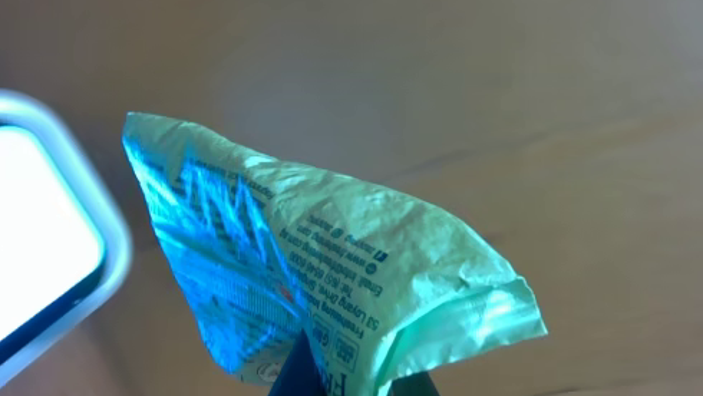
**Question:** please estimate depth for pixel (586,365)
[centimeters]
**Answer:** The camera is 23.3 cm from pixel (586,365).

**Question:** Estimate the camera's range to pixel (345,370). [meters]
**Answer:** Approximately 0.071 m.

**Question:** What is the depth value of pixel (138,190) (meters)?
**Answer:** Its depth is about 0.254 m.

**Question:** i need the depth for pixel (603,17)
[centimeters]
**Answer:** Maybe 18.2 cm.

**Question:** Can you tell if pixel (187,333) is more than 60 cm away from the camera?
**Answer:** No.

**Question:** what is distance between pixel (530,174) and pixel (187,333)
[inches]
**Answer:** Around 8.3 in, point to point.

